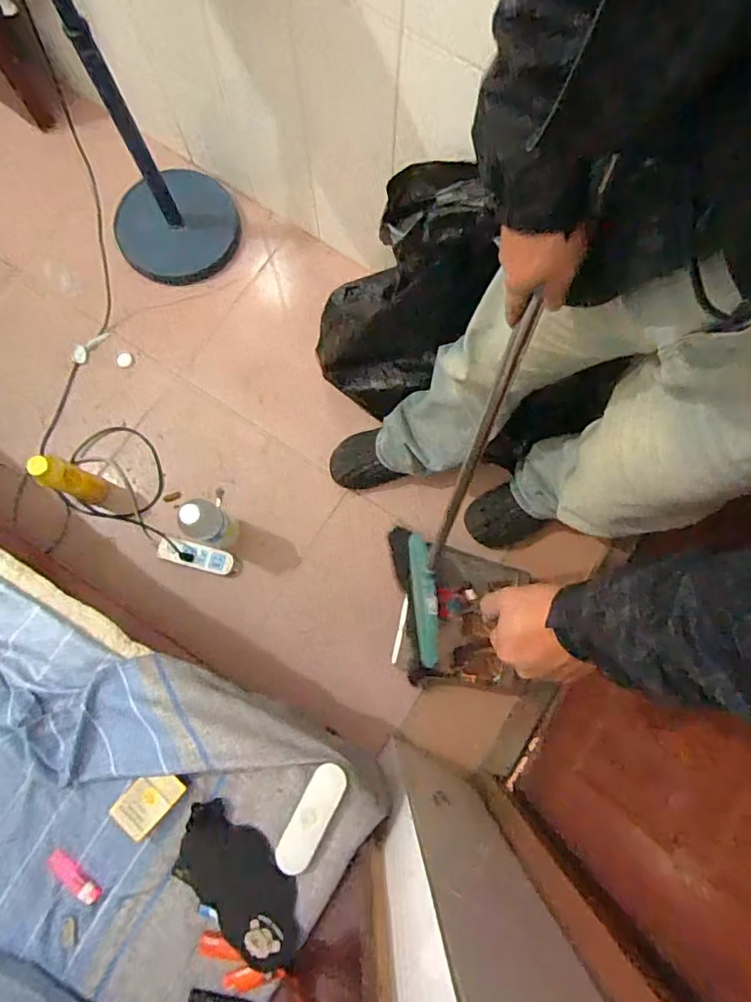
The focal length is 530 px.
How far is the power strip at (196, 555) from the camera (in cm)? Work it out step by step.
Opposite edges: (157, 546), (237, 567)
True size ≈ 18.2 cm
Size in pixels = √((237 − 157)² + (567 − 546)²) = 83 px
Distance from the camera = focal length × true size ÷ size in pixels = 530 × 18.2 ÷ 83 = 116.2 cm
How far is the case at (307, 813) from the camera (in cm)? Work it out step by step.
Opposite edges: (338, 765), (284, 873)
True size ≈ 15.9 cm
Size in pixels = √((338 − 284)² + (873 − 765)²) = 121 px
Distance from the camera = focal length × true size ÷ size in pixels = 530 × 15.9 ÷ 121 = 69.6 cm
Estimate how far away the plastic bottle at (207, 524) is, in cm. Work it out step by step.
Opposite edges: (177, 515), (238, 531)
True size ≈ 13.2 cm
Size in pixels = √((238 − 177)² + (531 − 515)²) = 63 px
Distance from the camera = focal length × true size ÷ size in pixels = 530 × 13.2 ÷ 63 = 111.0 cm
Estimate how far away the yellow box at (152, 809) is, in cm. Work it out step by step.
Opposite edges: (174, 775), (123, 832)
True size ≈ 10.0 cm
Size in pixels = √((174 − 123)² + (832 − 775)²) = 76 px
Distance from the camera = focal length × true size ÷ size in pixels = 530 × 10.0 ÷ 76 = 69.7 cm
